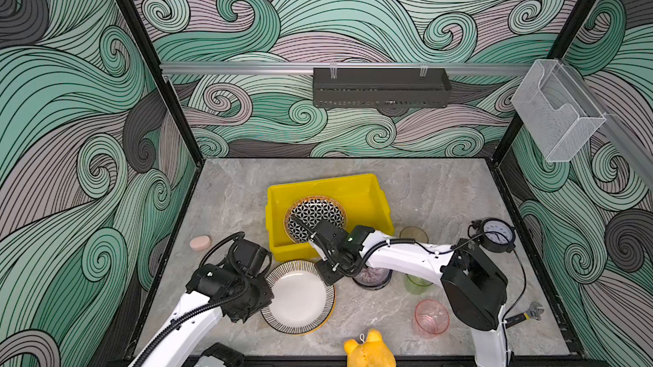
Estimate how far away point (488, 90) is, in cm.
105.1
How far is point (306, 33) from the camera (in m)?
0.91
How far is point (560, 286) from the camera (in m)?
0.93
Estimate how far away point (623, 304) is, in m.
0.74
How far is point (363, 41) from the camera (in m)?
0.92
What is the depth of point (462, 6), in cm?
85.5
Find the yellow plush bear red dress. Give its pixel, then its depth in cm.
(372, 365), 70.3 cm
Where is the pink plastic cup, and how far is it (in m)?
(430, 320), 0.837 m
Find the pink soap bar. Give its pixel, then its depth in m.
(196, 244), 0.979 m
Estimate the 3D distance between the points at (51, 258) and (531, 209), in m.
1.32
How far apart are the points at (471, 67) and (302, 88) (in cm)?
53.8
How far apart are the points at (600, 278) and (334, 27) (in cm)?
97.2
